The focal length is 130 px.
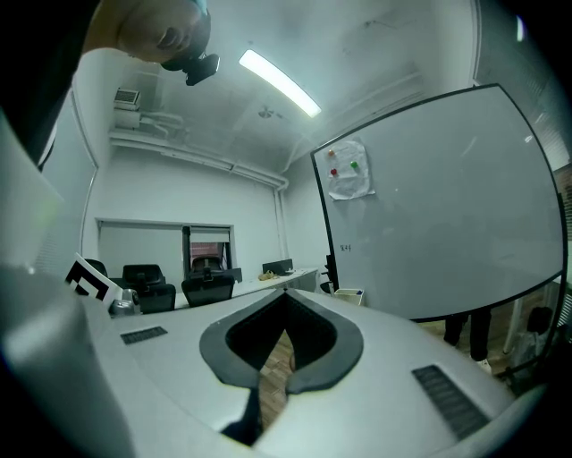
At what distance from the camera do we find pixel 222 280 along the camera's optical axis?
1.226 m

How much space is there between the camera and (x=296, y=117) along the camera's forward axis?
5.848ft

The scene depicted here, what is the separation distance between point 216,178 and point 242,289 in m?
2.015

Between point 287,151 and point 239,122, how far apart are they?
4.270ft

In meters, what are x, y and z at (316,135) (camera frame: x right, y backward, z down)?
(0.637, -2.462, -1.897)

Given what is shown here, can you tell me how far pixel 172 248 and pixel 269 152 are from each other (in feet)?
9.111

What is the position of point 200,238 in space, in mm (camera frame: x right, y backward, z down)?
(-1446, -2061, 196)

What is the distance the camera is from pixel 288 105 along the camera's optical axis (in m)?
1.592

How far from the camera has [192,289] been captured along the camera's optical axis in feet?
3.496

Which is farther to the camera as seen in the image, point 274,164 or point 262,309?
point 274,164

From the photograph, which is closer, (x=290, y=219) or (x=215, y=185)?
(x=215, y=185)

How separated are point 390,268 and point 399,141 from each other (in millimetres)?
521

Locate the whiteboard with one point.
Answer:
[428,233]

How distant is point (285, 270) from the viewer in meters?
2.702

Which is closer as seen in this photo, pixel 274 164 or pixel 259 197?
pixel 259 197

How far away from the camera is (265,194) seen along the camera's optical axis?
10.179 ft

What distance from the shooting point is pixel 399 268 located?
413mm

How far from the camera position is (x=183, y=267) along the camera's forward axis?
5.790ft
